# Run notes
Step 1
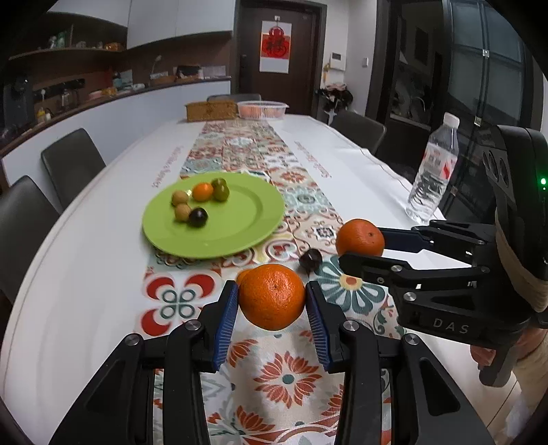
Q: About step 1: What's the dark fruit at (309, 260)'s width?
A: Around 2.6 cm, I'd say.
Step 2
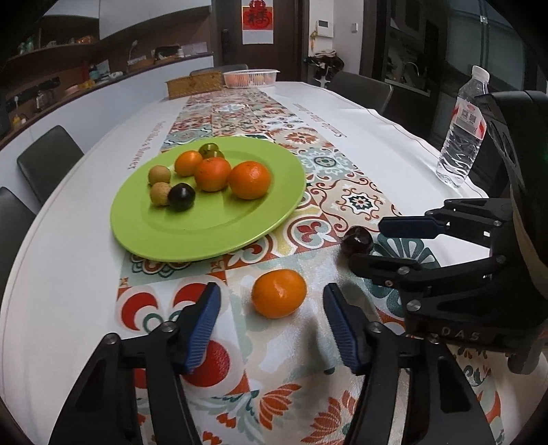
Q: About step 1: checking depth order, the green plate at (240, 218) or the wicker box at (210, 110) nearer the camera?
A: I'd say the green plate.
